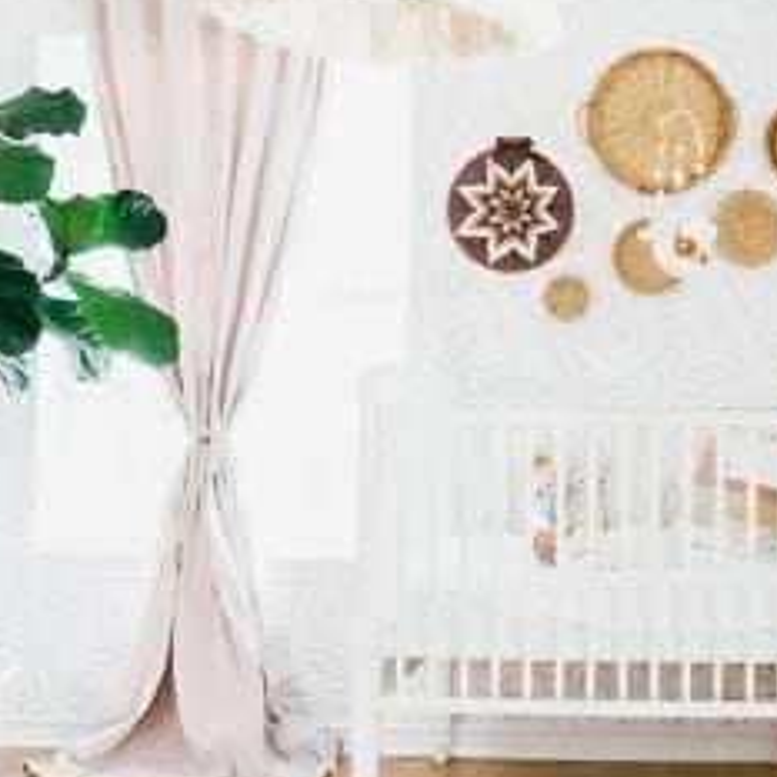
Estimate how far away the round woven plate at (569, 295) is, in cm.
369.5
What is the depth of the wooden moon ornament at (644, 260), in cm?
367.2
